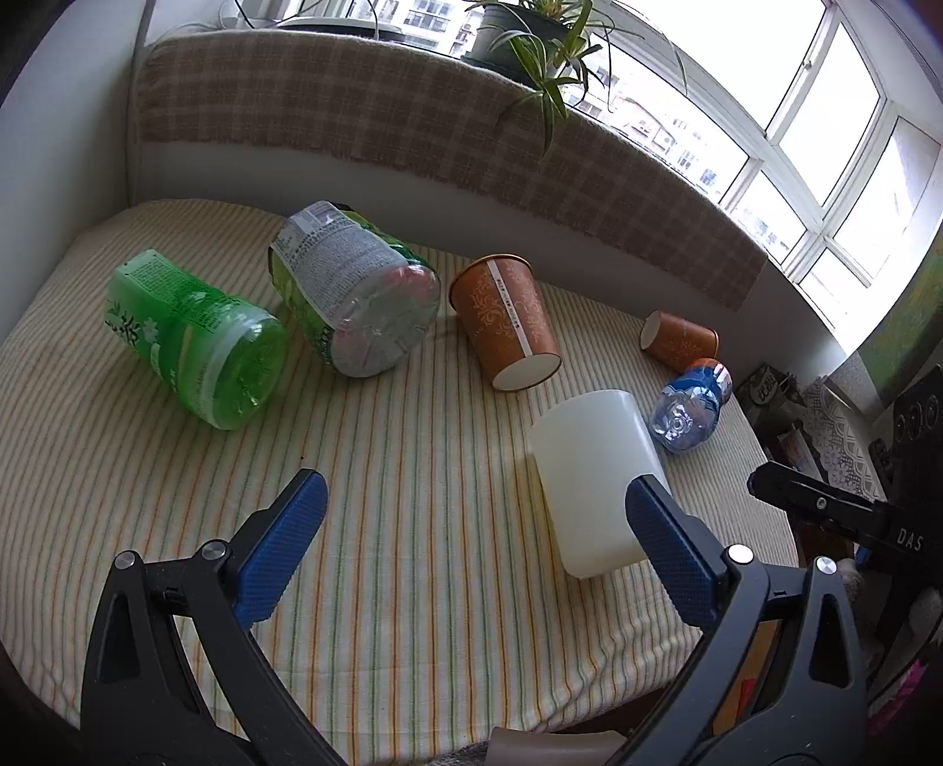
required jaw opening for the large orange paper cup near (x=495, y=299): 5.6 centimeters
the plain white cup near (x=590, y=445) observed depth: 18.2 centimeters
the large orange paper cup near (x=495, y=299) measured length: 10.0 centimeters
